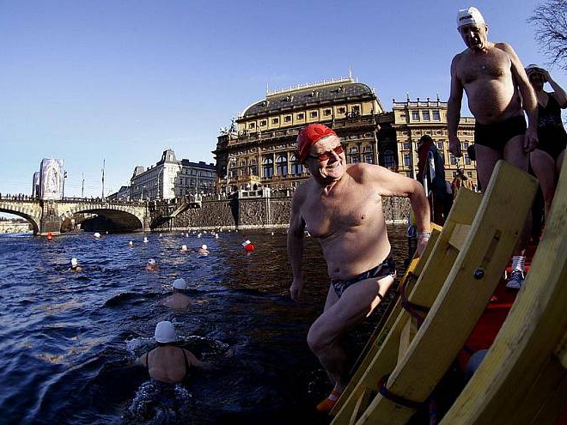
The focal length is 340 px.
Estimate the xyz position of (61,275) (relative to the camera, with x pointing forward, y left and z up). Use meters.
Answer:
(10.83, 7.35, -2.07)

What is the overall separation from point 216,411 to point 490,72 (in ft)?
12.3

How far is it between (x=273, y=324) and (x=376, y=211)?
293 cm

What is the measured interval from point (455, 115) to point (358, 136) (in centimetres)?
4747

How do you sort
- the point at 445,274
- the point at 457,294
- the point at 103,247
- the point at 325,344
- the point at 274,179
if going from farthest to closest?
the point at 274,179, the point at 103,247, the point at 325,344, the point at 445,274, the point at 457,294

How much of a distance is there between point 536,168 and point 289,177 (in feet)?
159

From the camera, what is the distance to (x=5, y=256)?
59.4 ft

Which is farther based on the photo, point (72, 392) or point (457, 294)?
point (72, 392)

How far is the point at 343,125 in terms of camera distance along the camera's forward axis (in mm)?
50079

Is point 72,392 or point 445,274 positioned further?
point 72,392

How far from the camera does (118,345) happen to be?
13.8 ft

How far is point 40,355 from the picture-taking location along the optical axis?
12.9 feet

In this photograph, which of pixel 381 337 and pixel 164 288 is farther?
pixel 164 288

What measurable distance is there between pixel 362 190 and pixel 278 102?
205 feet

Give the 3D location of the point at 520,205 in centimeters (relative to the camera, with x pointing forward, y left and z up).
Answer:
(101, -69, 2)

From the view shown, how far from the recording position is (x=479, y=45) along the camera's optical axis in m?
3.04

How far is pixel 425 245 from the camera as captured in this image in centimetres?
232

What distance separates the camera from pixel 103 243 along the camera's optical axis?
2789 centimetres

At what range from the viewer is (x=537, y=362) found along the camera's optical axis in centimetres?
69

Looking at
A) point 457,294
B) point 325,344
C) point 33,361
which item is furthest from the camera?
point 33,361

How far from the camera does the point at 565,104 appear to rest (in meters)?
4.19

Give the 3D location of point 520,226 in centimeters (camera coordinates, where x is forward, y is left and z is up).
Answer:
(100, -69, -4)

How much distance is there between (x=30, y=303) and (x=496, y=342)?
8.34m
